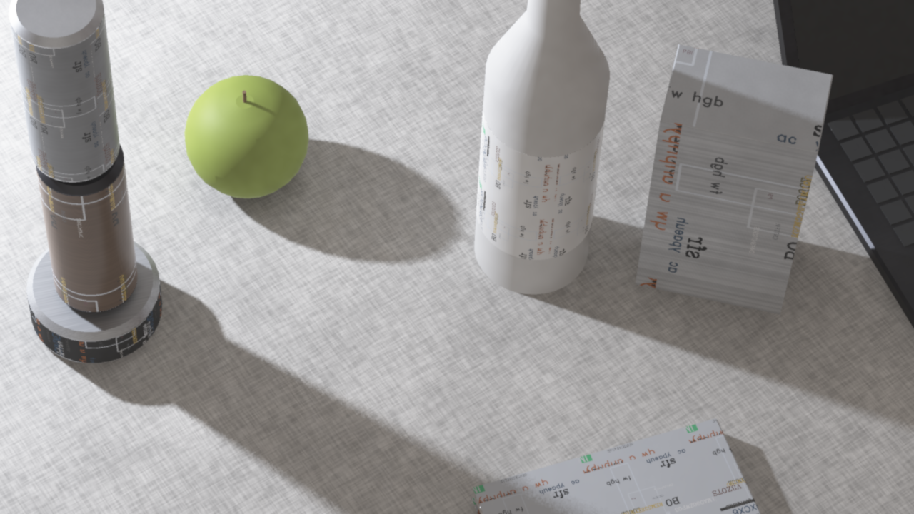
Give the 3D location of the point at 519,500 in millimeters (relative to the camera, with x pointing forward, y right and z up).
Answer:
(1677, 39, -151)

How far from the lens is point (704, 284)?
1771mm

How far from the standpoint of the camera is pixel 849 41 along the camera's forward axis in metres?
1.848

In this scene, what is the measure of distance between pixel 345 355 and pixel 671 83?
11.03 inches

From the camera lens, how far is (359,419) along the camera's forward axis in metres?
1.724

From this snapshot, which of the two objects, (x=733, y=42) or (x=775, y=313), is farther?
(x=733, y=42)

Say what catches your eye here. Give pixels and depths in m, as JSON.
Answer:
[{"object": "can", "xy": [91, 238], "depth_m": 1.651}]

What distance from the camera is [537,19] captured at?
5.227 ft

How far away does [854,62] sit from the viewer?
1.855 meters

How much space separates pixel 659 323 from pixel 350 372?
20.6 cm

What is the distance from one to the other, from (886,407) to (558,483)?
225 mm

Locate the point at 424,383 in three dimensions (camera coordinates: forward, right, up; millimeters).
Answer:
(1741, -21, -81)

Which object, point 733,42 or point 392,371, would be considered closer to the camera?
point 392,371

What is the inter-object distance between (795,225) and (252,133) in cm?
35.7

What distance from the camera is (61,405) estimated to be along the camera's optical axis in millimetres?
1723

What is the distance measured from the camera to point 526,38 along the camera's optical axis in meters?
1.609

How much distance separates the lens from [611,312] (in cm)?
177.7
